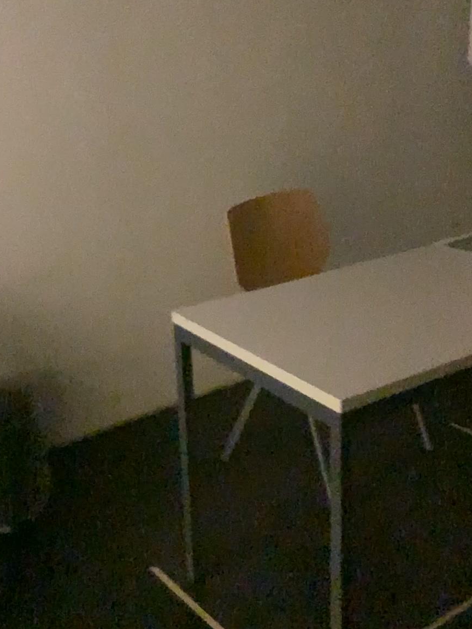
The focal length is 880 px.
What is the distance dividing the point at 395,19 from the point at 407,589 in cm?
221

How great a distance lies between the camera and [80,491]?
8.77 feet

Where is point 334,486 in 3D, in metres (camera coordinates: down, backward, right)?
(0.38, -1.96, 0.22)

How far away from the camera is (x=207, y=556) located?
2.36 m

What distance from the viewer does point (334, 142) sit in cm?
338

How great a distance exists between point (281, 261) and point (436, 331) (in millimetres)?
975

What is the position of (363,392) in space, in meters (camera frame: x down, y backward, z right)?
(0.14, -1.63, 0.23)

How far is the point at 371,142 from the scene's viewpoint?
350cm

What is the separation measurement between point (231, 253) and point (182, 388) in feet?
2.10

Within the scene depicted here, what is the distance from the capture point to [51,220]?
8.93 feet

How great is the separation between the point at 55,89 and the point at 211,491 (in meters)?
1.29

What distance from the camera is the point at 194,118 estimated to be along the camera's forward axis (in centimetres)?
296

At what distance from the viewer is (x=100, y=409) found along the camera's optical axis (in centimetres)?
304

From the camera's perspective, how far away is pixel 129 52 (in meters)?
2.72

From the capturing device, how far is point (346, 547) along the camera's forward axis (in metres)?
2.38

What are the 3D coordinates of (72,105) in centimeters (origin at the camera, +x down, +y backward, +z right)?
(-64, -265, -50)
